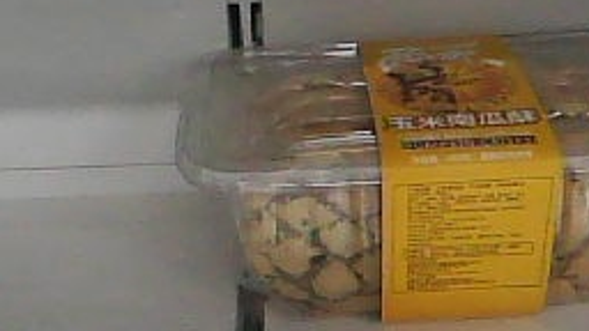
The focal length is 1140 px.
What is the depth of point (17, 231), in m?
0.61
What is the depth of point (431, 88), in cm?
51.7
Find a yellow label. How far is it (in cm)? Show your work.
Position in the image: (468, 141)
Endpoints: (382, 183), (563, 169)
Apparent span = sqrt((563 - 382)^2 + (183 - 169)^2) = 182 px
True span: about 7.3 cm
Distance from the camera = focal length * true span / apparent span = 1140 * 7.3 / 182 = 45.7 cm
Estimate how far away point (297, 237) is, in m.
0.49
